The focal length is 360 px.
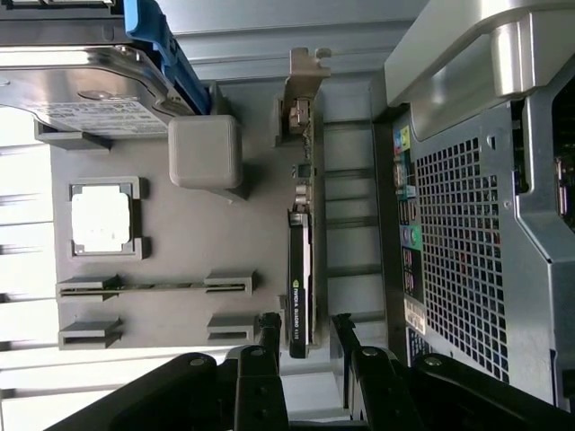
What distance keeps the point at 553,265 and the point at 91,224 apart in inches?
11.11

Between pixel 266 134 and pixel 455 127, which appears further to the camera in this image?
pixel 266 134

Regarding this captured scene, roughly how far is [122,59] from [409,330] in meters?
0.261

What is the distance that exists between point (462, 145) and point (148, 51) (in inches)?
5.96

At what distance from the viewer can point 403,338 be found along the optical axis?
278 mm

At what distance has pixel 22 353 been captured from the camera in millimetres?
293

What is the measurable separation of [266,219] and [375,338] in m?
0.134

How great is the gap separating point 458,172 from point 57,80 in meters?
0.196

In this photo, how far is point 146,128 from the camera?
0.806ft

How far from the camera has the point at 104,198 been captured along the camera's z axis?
0.267 m

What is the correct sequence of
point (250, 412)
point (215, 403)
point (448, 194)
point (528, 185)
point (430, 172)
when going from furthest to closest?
point (430, 172) > point (448, 194) > point (528, 185) > point (215, 403) > point (250, 412)

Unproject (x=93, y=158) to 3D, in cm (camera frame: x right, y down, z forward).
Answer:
(-15.4, -4.9, 28.1)

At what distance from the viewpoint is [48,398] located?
0.295 m

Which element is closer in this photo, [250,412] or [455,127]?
[250,412]

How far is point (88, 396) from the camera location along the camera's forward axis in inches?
11.62

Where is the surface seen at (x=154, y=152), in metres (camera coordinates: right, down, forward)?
(-0.105, -0.054, 0.282)

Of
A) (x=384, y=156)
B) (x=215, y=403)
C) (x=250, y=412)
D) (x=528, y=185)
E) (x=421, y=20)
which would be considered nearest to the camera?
(x=250, y=412)

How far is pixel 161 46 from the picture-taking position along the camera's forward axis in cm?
13.8

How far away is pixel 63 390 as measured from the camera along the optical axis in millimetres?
295

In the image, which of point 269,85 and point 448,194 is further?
point 269,85

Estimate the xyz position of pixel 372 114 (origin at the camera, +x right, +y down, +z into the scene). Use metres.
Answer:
(0.067, -0.082, 0.275)

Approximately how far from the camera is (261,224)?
0.937ft

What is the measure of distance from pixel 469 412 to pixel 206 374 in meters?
0.069
